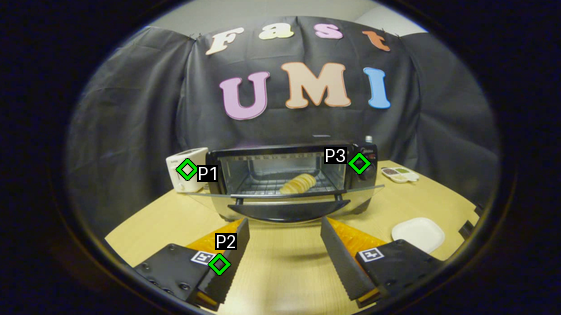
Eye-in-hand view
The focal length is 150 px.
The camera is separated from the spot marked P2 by 5.9 cm.
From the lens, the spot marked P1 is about 44.5 cm away.
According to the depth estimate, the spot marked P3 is 25.2 cm from the camera.
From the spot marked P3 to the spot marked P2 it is 27.6 cm.
